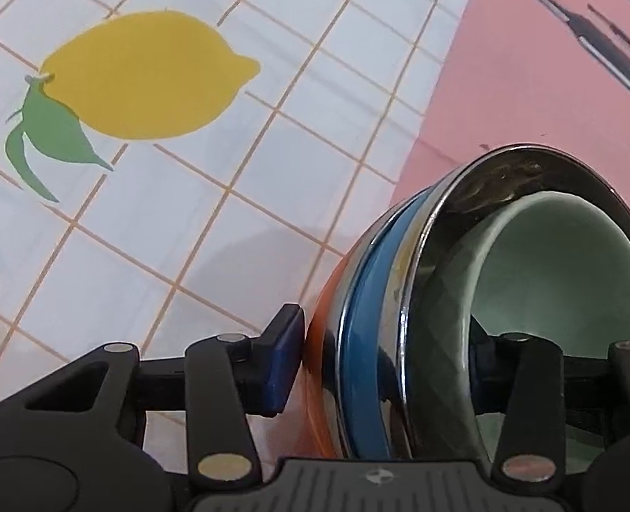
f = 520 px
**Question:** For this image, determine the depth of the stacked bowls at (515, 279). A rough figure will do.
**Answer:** 17 centimeters

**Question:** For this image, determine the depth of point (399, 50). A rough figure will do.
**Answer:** 28 centimeters

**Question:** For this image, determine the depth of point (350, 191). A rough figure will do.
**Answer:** 25 centimeters

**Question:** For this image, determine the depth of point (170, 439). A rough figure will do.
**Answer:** 19 centimeters

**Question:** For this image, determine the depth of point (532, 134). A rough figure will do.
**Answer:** 31 centimeters

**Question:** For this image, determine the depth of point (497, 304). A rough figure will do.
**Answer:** 18 centimeters

